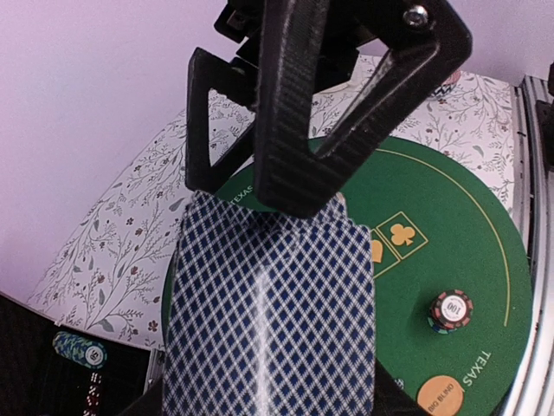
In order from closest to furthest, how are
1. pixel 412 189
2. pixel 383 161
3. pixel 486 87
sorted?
pixel 412 189
pixel 383 161
pixel 486 87

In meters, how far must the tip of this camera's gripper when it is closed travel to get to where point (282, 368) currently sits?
0.03

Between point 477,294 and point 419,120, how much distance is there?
30.9 centimetres

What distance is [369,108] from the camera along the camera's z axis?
0.07 meters

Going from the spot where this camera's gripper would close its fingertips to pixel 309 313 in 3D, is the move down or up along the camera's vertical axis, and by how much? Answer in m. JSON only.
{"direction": "up", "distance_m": 0.024}

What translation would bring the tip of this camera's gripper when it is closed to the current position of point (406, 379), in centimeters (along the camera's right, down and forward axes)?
(13.3, 12.5, 15.0)

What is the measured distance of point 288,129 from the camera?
0.202ft

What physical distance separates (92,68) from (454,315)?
68.3 cm

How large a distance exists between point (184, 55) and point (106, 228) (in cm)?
43.6

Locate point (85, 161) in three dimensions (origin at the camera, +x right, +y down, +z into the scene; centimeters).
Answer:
(-38.4, -8.7, 50.9)

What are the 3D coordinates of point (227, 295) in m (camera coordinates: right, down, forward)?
(-0.012, 0.024, 0.074)

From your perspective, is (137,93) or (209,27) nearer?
(137,93)

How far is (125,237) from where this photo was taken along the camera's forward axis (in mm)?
468

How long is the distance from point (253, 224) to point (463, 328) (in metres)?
0.30

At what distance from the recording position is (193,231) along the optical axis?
0.274 ft

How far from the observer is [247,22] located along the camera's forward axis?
136 mm

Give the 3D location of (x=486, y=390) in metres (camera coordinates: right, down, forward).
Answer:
(0.216, 0.190, 0.207)

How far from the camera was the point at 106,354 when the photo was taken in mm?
329

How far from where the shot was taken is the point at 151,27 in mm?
529

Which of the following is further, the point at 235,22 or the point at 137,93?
the point at 137,93

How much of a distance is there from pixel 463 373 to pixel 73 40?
2.511 feet

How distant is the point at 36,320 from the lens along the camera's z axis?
1.043 ft

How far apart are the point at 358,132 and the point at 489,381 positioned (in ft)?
1.04

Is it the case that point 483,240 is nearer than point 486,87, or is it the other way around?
point 483,240

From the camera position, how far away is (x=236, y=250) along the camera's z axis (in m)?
0.08

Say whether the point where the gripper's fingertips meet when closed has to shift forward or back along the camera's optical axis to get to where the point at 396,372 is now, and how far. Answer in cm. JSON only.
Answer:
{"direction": "forward", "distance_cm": 15.8}

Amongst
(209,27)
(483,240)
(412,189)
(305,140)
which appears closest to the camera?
(305,140)
